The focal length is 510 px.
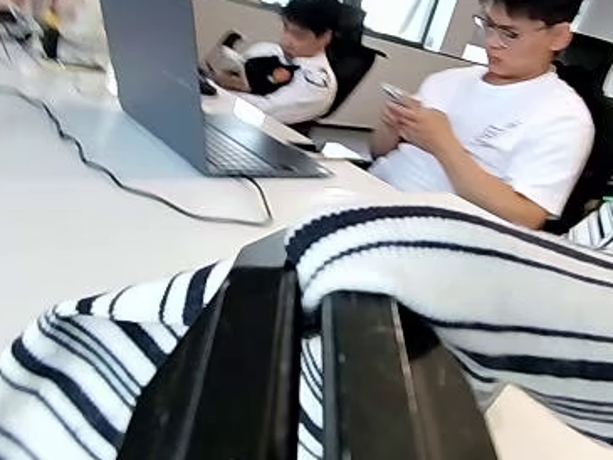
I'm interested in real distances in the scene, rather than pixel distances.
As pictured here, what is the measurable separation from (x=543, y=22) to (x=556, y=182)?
0.982ft

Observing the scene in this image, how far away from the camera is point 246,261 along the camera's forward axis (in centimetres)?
8.3

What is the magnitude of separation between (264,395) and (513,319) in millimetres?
54

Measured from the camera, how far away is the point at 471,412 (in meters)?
0.06

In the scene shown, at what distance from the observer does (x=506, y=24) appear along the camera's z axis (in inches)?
36.92

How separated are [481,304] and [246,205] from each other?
0.52 meters

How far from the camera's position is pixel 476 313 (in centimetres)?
8.6

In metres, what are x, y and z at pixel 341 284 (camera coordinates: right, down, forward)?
(0.005, 0.008, 0.077)

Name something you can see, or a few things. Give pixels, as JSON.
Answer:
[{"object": "open grey laptop", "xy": [182, 66]}, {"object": "dark cable", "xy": [106, 172]}]

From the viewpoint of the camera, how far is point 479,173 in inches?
38.35

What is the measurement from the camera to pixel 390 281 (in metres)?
0.08

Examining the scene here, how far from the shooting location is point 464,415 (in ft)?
0.20

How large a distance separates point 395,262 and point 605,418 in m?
0.08

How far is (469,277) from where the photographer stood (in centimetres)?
8.7

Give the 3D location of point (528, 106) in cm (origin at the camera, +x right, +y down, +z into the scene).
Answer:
(43.4, -24.2, 97.2)
